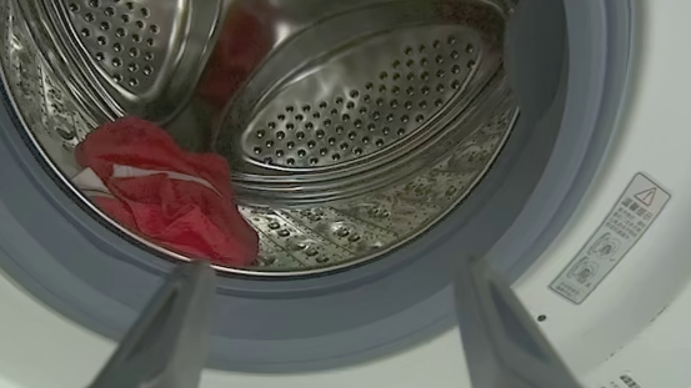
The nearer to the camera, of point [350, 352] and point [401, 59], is point [350, 352].
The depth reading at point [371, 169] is 0.736 m.
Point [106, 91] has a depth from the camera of 0.689 m.
